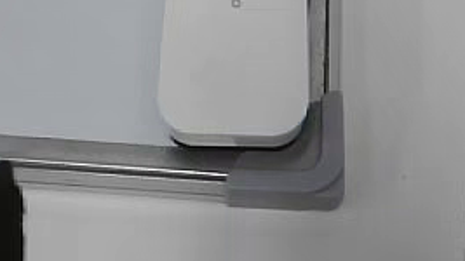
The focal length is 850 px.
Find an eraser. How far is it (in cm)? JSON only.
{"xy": [235, 18], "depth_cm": 35.8}
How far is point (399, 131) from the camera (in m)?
0.366
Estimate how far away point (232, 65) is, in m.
0.344
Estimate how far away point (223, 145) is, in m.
0.331
